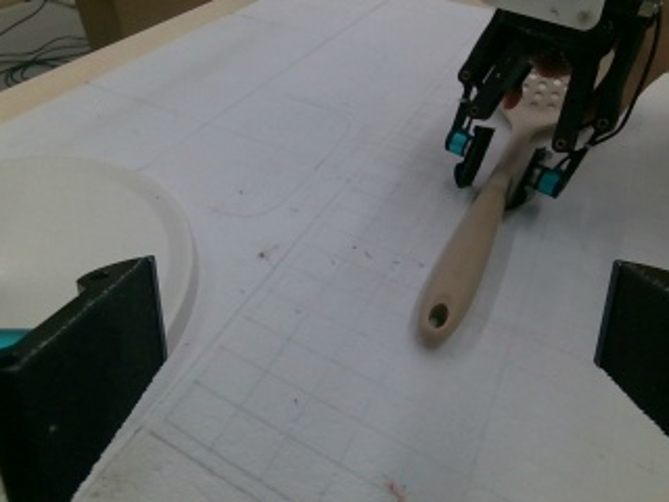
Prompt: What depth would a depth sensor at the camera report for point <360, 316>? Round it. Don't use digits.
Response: twenty-three centimetres

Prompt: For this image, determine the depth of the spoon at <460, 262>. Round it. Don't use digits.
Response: twenty-four centimetres

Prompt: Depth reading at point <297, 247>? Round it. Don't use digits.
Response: twenty-six centimetres

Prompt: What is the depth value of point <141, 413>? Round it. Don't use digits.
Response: nineteen centimetres

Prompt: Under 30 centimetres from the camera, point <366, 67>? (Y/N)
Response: N

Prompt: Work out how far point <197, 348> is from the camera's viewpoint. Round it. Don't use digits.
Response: twenty-one centimetres

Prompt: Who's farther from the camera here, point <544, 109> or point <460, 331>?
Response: point <544, 109>

